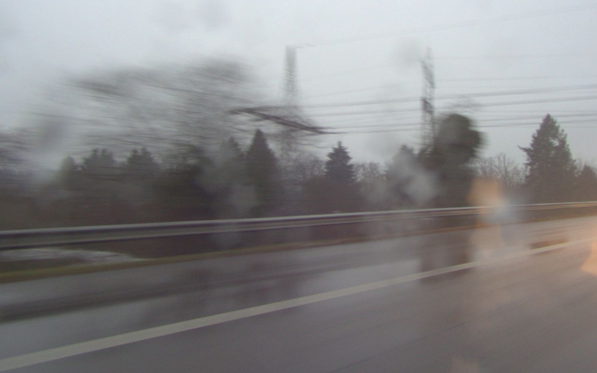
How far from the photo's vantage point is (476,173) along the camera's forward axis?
75.7ft

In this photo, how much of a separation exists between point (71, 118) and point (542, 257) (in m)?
15.5

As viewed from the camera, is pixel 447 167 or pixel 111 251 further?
pixel 447 167

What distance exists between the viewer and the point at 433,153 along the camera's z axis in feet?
71.6

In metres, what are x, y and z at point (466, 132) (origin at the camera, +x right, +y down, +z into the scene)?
(8.52, -2.60, 21.14)

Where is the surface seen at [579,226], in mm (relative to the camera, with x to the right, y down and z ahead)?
(10889, 1490, 16050)

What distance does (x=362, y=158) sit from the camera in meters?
29.3

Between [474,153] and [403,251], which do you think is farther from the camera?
[474,153]

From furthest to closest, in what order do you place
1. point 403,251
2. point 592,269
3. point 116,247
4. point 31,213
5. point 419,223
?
point 419,223
point 116,247
point 31,213
point 403,251
point 592,269

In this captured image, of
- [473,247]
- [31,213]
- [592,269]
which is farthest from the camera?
[31,213]

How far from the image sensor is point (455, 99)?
73.2 ft

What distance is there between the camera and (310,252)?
9797 mm

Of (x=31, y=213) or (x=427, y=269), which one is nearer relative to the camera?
(x=31, y=213)

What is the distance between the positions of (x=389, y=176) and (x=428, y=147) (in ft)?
183

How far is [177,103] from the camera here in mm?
18856

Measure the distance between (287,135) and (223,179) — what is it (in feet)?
16.5

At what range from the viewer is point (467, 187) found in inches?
896

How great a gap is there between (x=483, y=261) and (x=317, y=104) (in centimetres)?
2803

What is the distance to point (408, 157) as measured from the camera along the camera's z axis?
7517cm

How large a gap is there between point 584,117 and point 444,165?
28.6 m

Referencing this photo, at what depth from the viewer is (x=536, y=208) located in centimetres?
2007

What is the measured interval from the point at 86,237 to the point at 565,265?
9096 millimetres

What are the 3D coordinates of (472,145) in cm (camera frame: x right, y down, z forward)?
(879, -199, 2111)
